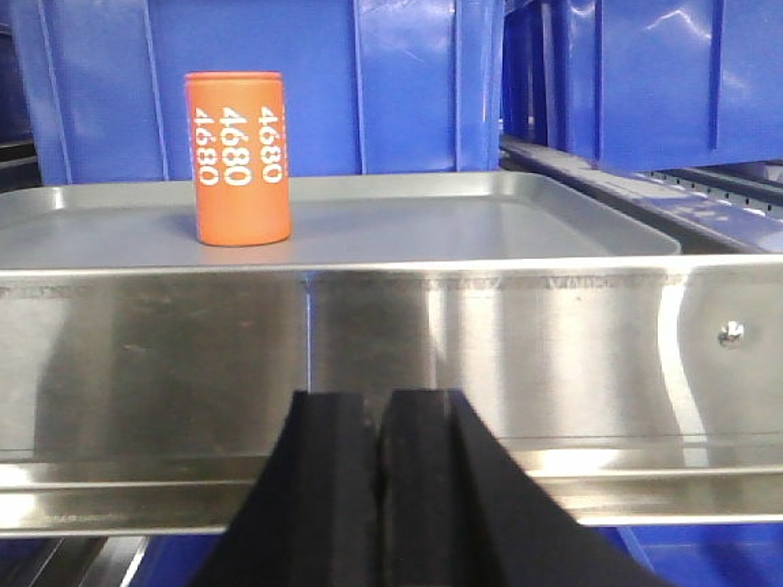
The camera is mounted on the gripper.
The arm's lateral step to align the jaws with the blue bin at 380,37 is 1.2 cm right.
In the gripper's forward direction, the gap from the tips to the silver tray at 53,219 measures 30.1 cm.
From the lens, the orange capacitor at 236,108 is about 30.9 cm away.
